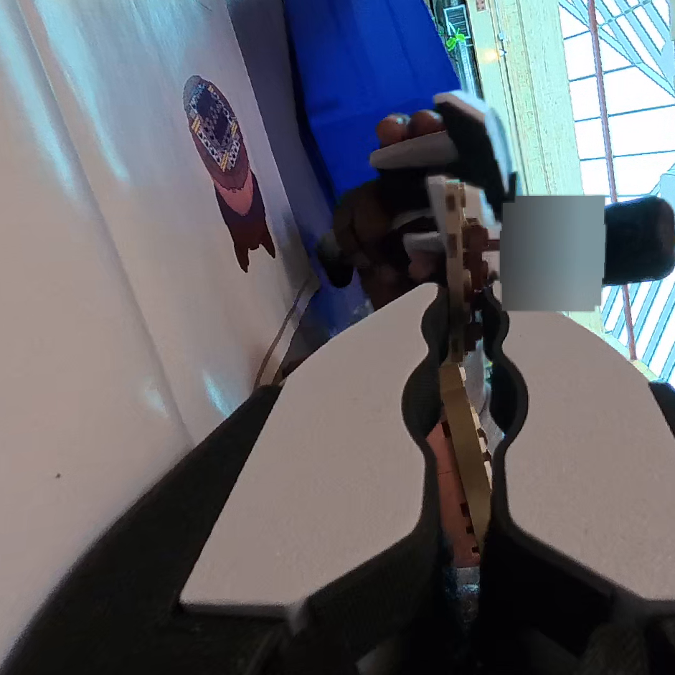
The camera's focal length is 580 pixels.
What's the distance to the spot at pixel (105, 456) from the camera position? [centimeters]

9.9

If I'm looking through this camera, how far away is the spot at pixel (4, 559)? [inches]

3.1

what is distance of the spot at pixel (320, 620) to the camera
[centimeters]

6.6

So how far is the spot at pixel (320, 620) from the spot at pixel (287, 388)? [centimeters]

4.1

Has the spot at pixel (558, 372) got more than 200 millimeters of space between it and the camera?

No

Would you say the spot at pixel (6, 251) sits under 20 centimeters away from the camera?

Yes

